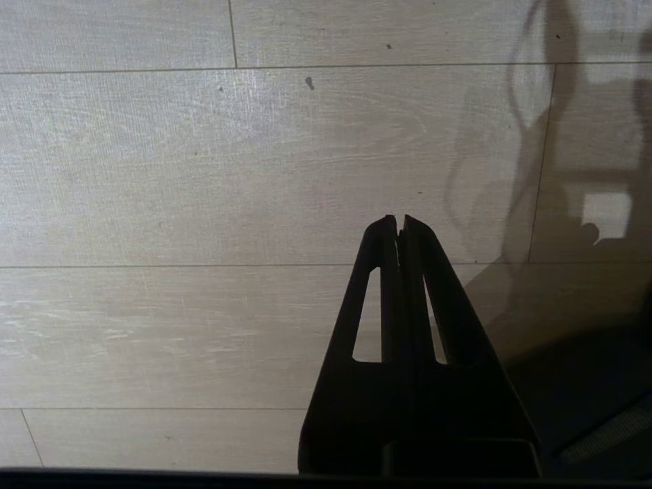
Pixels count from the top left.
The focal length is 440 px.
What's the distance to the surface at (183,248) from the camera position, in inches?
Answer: 18.9 in
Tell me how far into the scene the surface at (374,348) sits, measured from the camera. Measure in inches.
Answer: 19.7 in
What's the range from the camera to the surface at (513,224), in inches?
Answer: 17.1 in
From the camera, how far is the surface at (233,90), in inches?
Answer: 16.3 in
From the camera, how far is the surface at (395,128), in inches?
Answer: 16.2 in
